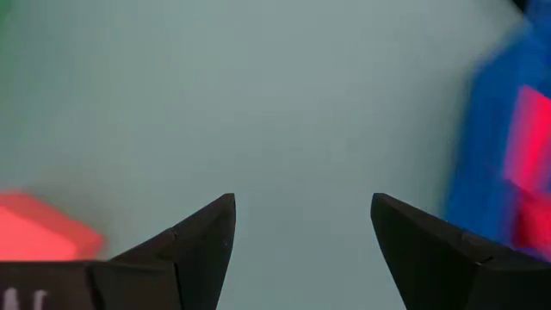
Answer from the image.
up/down move to align with the red block seen at 34,231 (tool frame): 3.1cm down.
the red block seen at 34,231 horizontal side vs hand: Left.
viewer distance to the red block seen at 34,231: 14.3cm.
